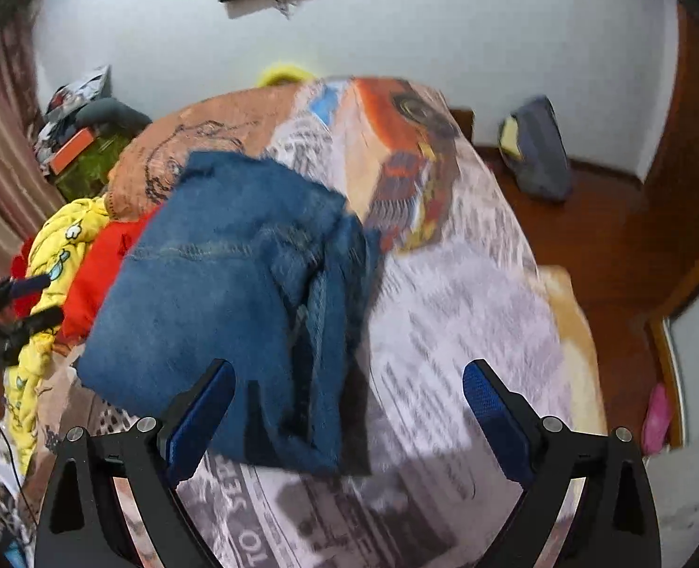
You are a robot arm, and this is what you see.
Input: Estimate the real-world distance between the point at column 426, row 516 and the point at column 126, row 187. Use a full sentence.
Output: The straight-line distance between the point at column 426, row 516 and the point at column 126, row 187 is 68.6 cm.
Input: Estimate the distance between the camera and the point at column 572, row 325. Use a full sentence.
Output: The point at column 572, row 325 appears at a camera distance of 21.4 cm.
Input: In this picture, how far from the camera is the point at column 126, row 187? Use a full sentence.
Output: The point at column 126, row 187 appears at a camera distance of 44.1 cm.
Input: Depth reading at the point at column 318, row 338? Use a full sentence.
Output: The z-distance from the camera to the point at column 318, row 338 is 18.1 cm.
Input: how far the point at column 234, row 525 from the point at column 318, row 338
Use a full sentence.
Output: The point at column 234, row 525 and the point at column 318, row 338 sit about 14.5 cm from each other.
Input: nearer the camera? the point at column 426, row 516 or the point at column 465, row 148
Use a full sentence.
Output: Measured from the camera, the closer of the point at column 426, row 516 and the point at column 465, row 148 is the point at column 426, row 516.
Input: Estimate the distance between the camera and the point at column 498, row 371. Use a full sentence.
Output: From the viewpoint of this photo, the point at column 498, row 371 is 18.5 cm away.
